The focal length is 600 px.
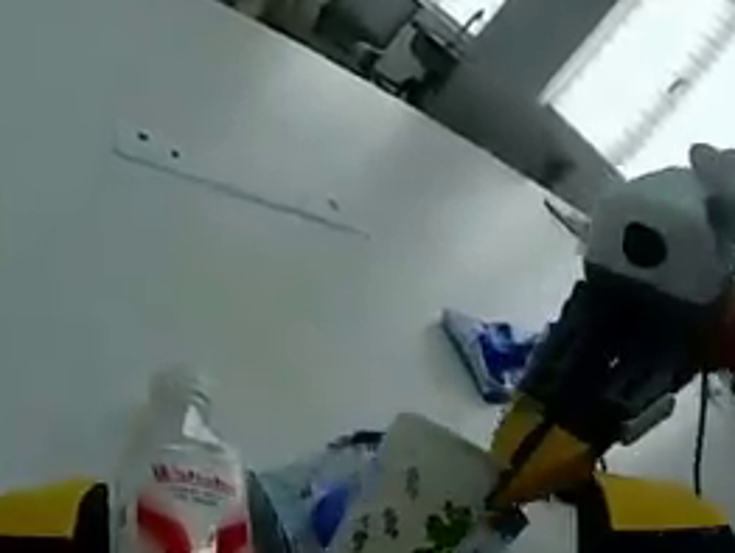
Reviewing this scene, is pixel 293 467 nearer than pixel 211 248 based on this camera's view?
Yes

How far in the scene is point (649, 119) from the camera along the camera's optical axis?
2506 mm

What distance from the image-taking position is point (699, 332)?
10.40 inches

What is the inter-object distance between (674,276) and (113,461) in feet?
0.920

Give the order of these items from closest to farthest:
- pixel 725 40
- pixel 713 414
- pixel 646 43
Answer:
pixel 713 414 → pixel 725 40 → pixel 646 43

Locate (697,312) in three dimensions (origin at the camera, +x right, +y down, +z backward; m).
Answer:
(0.161, 0.021, -0.256)

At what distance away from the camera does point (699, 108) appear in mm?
2322

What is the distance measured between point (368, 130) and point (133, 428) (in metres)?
0.766

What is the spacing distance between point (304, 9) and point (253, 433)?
123.49 inches

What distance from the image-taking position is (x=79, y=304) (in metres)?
0.311

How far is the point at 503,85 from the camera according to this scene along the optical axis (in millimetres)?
3089

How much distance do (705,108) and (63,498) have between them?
112.06 inches

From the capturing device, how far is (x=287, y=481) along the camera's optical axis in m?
0.311

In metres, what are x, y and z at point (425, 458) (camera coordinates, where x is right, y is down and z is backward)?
(0.025, 0.080, -0.249)

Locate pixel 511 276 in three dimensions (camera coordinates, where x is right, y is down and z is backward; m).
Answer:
(0.221, 0.002, -0.887)

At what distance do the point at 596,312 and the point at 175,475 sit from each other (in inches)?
8.31

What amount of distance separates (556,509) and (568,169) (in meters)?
2.499

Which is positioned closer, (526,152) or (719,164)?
(719,164)

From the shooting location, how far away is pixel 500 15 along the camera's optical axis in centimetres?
317.8

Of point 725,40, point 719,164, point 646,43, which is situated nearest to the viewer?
point 719,164

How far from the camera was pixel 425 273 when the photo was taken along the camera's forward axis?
677 mm

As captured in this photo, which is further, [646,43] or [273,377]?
[646,43]

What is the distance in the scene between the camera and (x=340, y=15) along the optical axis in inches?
119.51
